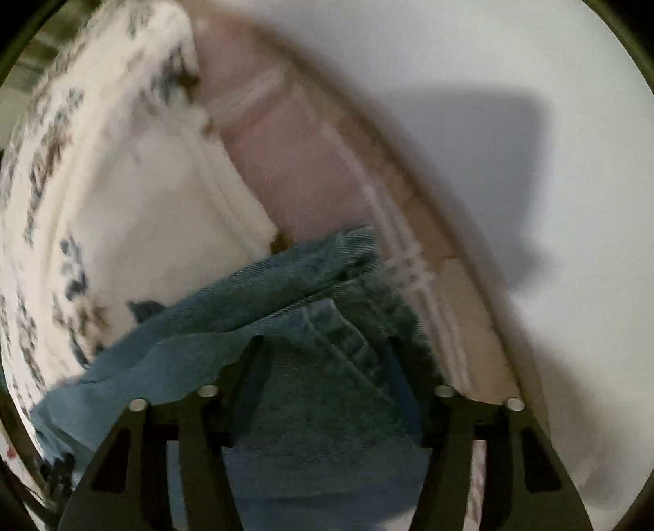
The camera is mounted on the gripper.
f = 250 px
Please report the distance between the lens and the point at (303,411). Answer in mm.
111 millimeters.
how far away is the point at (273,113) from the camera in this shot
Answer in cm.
13.8 centimeters.
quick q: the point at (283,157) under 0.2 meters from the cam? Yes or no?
Yes.
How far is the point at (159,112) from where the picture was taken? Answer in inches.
5.4 inches.
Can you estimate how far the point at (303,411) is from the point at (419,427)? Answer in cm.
6.5 centimeters.
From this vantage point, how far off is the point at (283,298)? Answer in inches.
4.8 inches.
